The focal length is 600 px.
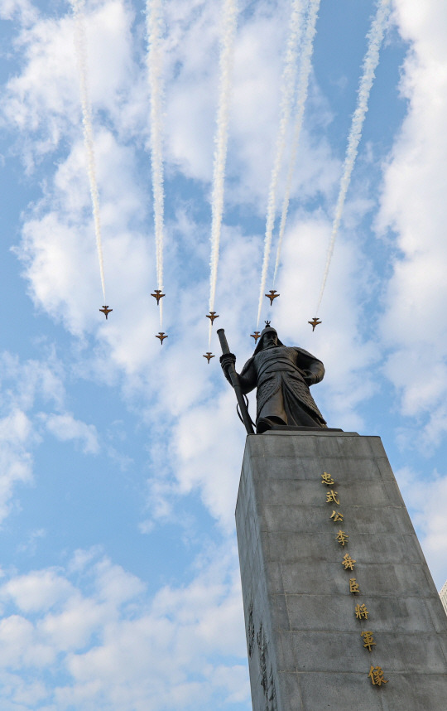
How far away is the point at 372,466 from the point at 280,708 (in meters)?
4.91

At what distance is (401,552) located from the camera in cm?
1054

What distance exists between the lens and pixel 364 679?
885 cm

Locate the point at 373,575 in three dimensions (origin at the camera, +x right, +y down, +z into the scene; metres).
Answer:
(2.54, 3.71, 10.16)

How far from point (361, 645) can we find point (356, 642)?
8 centimetres

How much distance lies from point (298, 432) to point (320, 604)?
13.6 ft

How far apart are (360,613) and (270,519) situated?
7.34 feet

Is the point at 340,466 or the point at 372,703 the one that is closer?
the point at 372,703

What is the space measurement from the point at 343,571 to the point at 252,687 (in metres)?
3.09

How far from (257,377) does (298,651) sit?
786cm

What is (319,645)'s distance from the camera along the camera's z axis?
30.3ft

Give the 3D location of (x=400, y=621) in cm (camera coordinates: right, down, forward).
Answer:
(281, 422, 958)

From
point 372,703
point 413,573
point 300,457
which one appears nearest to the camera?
point 372,703

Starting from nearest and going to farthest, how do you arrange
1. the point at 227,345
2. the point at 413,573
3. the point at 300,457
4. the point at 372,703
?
the point at 372,703 < the point at 413,573 < the point at 300,457 < the point at 227,345

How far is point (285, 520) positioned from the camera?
11.0 metres

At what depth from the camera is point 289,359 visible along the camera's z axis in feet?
52.2

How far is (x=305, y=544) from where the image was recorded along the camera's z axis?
1062 cm

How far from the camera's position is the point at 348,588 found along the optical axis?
9961 millimetres

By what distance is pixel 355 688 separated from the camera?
8.77 m

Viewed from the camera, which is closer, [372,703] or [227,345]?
[372,703]

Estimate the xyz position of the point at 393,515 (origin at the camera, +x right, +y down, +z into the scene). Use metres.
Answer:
(3.15, 2.95, 11.14)

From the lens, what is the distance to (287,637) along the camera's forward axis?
9.31 metres
